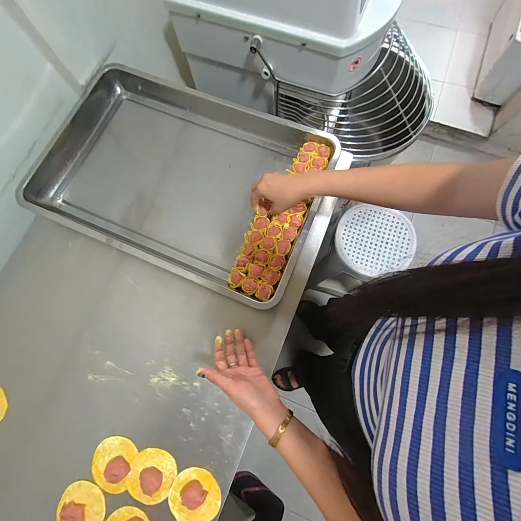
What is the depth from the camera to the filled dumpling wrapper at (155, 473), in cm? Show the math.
Opposite edges: (163, 449), (139, 502)
True size across the line of sight ≈ 9.8 cm
Size in pixels = √((163 - 139)² + (502 - 449)²) = 58 px
Focal length ≈ 260 px
Distance = focal length × true size / size in pixels = 260 × 9.8 / 58 = 43.9 cm
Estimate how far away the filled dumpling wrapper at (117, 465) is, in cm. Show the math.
Opposite edges: (122, 436), (104, 491)
True size across the line of sight ≈ 10.0 cm
Size in pixels = √((122 - 104)² + (491 - 436)²) = 58 px
Distance = focal length × true size / size in pixels = 260 × 10.0 / 58 = 44.8 cm
